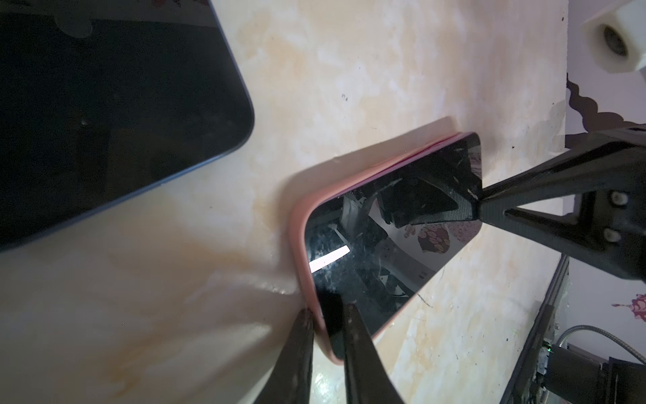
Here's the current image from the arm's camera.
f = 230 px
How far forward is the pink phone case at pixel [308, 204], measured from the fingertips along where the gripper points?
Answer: approx. 1.6 cm
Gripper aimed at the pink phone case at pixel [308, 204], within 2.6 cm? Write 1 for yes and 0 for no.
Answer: 0
